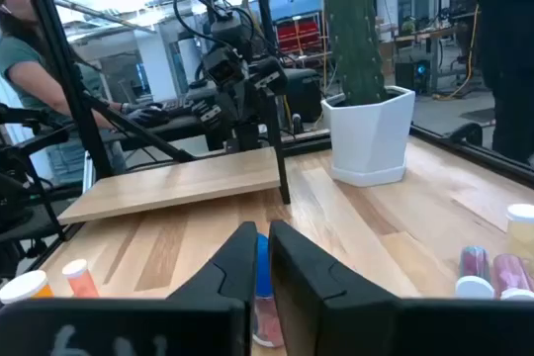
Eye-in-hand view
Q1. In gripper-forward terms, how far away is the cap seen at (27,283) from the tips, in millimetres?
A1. Close to 195 mm.

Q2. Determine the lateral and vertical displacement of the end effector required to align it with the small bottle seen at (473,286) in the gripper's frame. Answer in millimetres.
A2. Move the gripper 203 mm right and 129 mm down.

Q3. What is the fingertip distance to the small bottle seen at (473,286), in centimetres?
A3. Around 27.4 cm, I'd say.

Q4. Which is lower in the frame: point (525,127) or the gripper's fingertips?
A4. The gripper's fingertips are lower in the frame.

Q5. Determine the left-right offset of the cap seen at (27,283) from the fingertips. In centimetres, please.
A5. 23.9 cm left or so.

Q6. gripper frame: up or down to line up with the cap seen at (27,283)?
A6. In the gripper's frame, pointing straight at the cap seen at (27,283) requires the gripper to move down.

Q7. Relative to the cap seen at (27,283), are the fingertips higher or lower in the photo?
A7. In the photo, the fingertips appear higher than the cap seen at (27,283).

